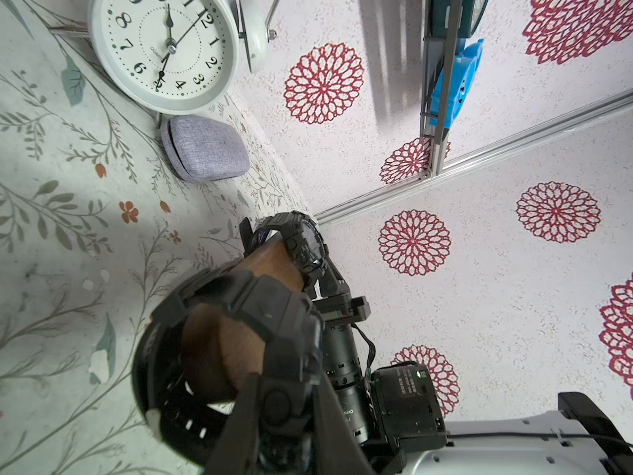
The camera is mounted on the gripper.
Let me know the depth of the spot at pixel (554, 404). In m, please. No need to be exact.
0.68 metres.
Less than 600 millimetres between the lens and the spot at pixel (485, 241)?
No.
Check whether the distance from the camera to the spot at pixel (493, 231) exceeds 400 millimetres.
Yes.
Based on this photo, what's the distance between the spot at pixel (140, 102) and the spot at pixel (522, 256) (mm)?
941 millimetres.
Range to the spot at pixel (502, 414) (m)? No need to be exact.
0.70 metres.
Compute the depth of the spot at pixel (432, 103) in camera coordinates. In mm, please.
521 millimetres.
